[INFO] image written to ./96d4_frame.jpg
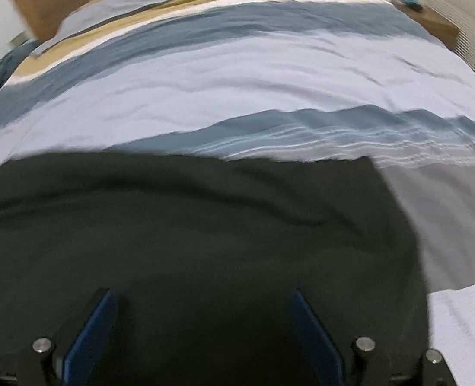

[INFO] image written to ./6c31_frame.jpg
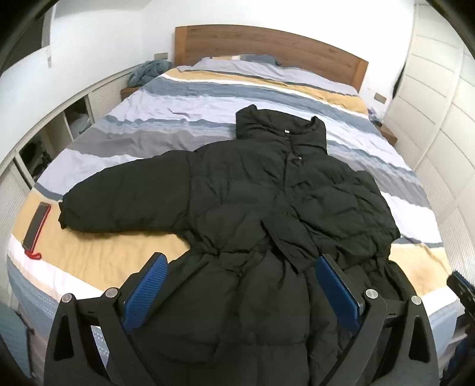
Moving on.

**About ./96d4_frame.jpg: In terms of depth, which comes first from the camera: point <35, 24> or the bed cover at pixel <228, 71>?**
The bed cover at pixel <228, 71>.

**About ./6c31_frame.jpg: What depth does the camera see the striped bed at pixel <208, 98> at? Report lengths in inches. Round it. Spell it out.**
Thirty-two inches.

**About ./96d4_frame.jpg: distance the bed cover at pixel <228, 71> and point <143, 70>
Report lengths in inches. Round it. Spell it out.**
Eight inches.

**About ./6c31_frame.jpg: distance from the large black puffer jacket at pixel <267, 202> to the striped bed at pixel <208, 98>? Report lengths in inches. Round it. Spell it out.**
Twenty-eight inches.

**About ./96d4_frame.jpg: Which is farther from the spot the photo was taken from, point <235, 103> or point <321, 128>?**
Point <235, 103>.

